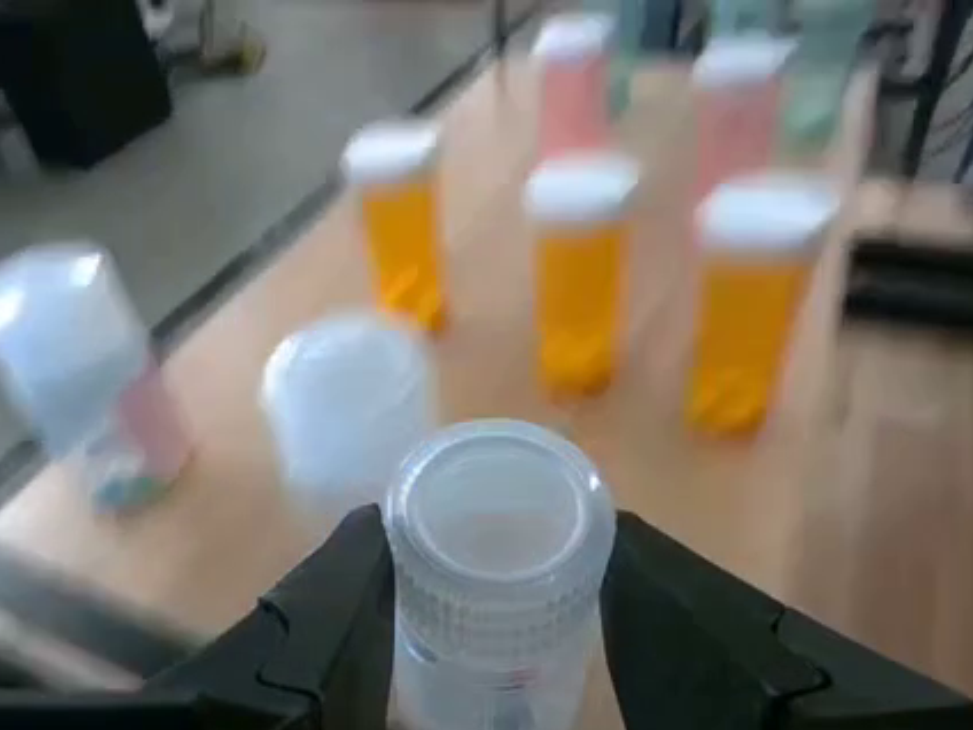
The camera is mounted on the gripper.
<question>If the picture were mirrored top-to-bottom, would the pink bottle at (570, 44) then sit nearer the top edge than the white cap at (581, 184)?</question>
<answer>No</answer>
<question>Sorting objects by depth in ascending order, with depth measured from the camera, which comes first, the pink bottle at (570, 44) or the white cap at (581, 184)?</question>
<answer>The white cap</answer>
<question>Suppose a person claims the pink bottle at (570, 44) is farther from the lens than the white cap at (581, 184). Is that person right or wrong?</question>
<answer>Right</answer>
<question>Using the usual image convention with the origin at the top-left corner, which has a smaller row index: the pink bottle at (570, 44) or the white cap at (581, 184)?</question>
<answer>The pink bottle</answer>
